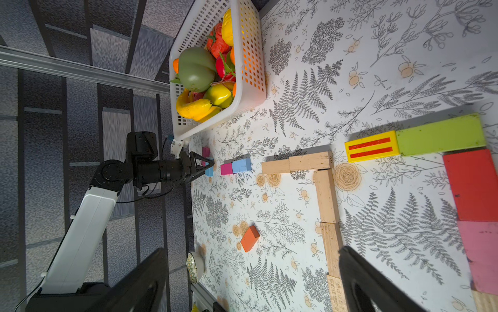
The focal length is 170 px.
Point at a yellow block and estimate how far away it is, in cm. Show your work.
Position in the image: (379, 145)
Endpoints: (369, 136), (374, 158)
Size in the image = √((374 - 369)² + (158 - 136)²) = 23 px
Real size ≈ 2.7 cm
Depth = focal length × real size / size in the image = 170 × 2.7 / 23 = 20.0 cm
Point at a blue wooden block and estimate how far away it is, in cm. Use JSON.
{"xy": [241, 166], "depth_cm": 43.4}
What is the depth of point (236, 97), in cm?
28.9
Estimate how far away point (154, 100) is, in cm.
73.4
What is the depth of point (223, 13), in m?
0.42
